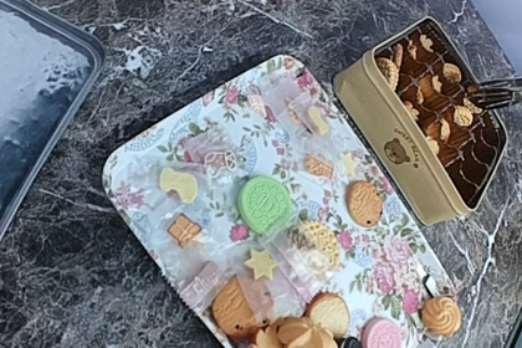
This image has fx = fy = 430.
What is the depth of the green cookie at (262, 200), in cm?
31.2
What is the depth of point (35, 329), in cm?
22.3
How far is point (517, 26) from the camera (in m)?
0.686
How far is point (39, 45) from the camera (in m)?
0.271
